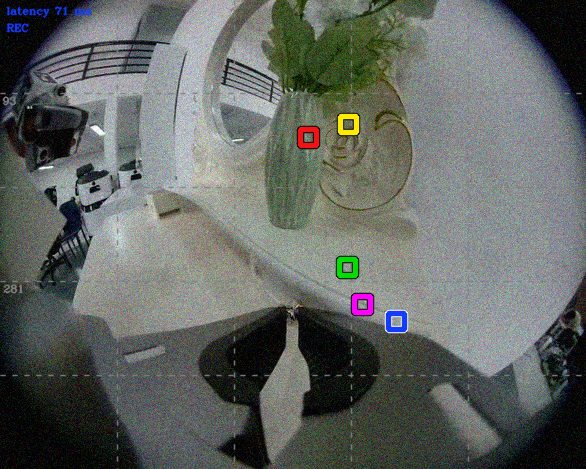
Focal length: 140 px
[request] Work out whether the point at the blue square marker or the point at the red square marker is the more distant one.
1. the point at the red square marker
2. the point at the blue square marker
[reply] 1
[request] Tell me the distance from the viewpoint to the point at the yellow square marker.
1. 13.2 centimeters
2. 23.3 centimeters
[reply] 1
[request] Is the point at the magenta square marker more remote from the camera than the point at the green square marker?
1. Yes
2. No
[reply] 2
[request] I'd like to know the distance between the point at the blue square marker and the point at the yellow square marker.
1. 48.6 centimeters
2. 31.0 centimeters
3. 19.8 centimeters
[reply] 3
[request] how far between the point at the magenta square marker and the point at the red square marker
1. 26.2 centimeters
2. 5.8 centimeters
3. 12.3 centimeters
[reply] 3
